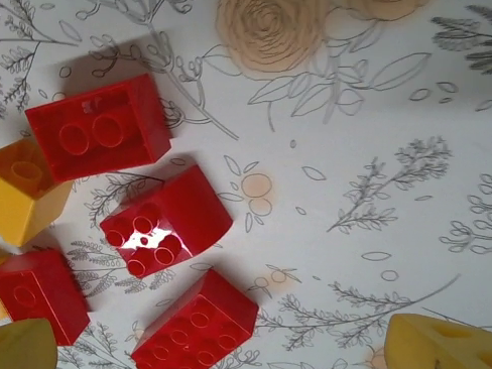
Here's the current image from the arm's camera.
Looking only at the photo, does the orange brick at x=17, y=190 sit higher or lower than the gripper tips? higher
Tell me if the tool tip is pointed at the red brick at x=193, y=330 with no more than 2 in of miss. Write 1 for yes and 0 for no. 0
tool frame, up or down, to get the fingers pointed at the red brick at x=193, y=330 down
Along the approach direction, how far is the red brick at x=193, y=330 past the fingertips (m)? 0.07 m
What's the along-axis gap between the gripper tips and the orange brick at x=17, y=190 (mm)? 76 mm
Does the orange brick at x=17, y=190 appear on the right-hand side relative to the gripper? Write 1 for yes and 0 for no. 0
